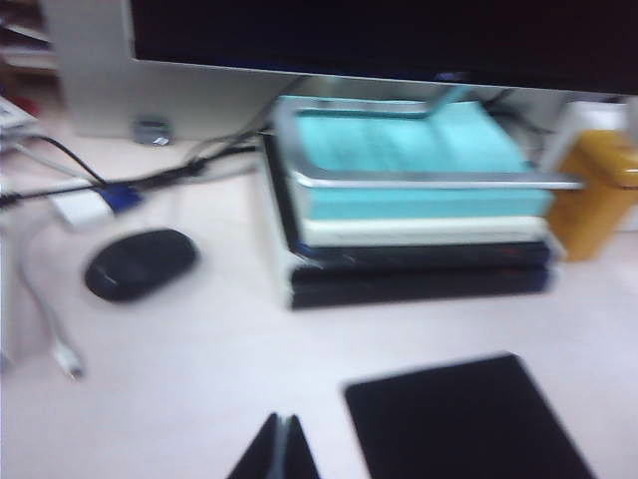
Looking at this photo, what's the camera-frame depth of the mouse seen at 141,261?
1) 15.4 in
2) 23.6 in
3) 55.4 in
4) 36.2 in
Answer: 1)
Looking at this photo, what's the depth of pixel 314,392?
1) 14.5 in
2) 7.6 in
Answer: 1)
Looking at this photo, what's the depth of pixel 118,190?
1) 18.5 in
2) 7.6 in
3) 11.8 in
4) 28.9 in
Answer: 1)
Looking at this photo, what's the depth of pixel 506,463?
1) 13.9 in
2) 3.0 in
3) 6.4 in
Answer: 1)
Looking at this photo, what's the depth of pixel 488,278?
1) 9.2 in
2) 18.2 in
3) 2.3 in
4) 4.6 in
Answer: 2)
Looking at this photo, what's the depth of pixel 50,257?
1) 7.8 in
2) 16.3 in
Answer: 2)
